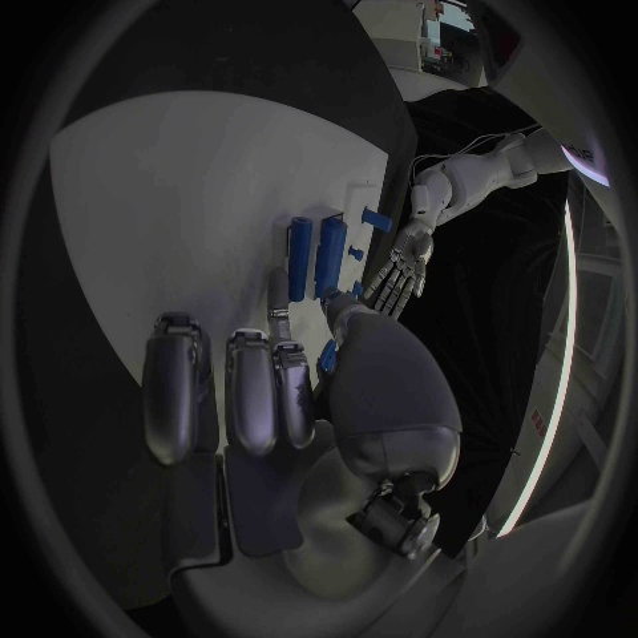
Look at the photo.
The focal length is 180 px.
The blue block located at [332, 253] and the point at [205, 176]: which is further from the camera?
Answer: The blue block located at [332, 253]
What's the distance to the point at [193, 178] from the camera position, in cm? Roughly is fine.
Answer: 6 centimeters
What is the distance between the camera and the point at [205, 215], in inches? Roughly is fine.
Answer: 3 inches
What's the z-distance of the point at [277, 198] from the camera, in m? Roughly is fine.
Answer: 0.11 meters
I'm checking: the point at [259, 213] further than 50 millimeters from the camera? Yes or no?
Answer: Yes
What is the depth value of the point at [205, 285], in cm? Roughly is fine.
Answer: 9 centimeters
